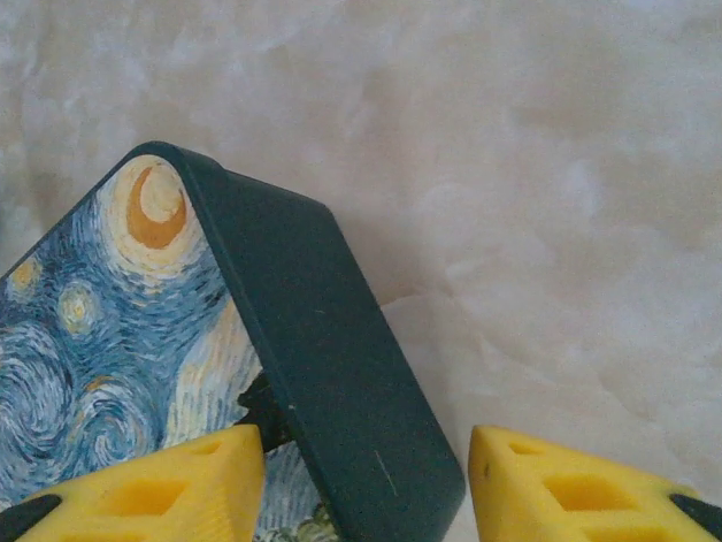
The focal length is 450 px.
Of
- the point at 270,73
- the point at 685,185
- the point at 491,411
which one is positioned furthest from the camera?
the point at 270,73

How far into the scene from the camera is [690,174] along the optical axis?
0.414ft

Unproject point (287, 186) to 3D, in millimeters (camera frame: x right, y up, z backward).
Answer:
(-29, 34, -182)

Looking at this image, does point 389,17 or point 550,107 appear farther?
point 389,17

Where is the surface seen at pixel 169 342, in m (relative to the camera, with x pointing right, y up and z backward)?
(-0.044, -0.016, -0.104)

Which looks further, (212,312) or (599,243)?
(599,243)

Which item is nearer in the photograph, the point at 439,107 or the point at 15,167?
the point at 439,107

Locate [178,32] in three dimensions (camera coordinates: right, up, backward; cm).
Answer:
(-8.4, 11.0, -20.9)

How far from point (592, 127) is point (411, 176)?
59 millimetres

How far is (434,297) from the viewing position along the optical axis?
156mm

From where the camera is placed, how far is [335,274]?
0.142 m

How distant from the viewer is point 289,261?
0.387 ft

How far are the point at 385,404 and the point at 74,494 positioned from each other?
7.7 centimetres

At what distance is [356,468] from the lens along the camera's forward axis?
3.76 inches

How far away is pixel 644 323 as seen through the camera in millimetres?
130

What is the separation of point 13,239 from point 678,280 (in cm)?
32.2

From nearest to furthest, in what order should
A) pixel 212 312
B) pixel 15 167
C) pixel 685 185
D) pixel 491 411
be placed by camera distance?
pixel 212 312 < pixel 685 185 < pixel 491 411 < pixel 15 167

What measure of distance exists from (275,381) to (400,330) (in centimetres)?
7.7

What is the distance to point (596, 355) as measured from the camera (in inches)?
5.30

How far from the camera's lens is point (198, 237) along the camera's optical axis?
101 mm

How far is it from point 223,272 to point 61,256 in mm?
57

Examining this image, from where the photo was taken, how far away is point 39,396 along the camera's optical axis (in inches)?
4.90

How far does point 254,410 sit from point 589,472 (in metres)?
0.063
